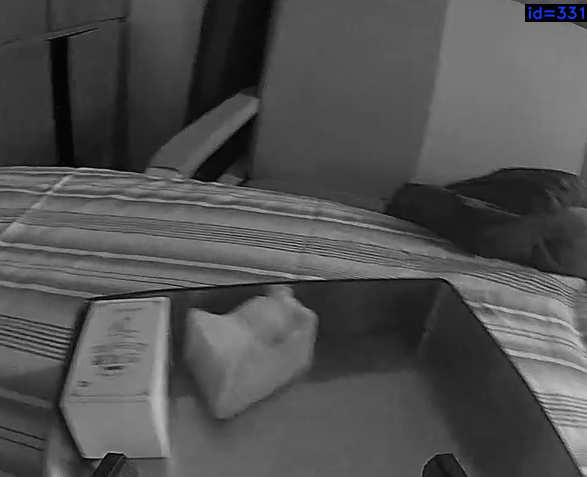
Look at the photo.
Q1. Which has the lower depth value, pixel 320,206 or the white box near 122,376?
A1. the white box near 122,376

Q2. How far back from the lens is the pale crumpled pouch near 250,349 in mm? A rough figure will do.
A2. about 267 mm

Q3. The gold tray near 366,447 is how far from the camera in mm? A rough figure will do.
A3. about 262 mm

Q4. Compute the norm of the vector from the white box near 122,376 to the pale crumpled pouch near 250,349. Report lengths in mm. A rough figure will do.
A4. about 77 mm

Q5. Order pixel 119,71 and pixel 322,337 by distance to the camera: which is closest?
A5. pixel 322,337

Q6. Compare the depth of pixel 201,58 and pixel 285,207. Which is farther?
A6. pixel 201,58

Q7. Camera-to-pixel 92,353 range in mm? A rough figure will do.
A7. about 242 mm

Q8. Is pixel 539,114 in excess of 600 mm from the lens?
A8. yes

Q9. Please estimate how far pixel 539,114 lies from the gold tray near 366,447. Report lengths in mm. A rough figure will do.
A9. about 920 mm

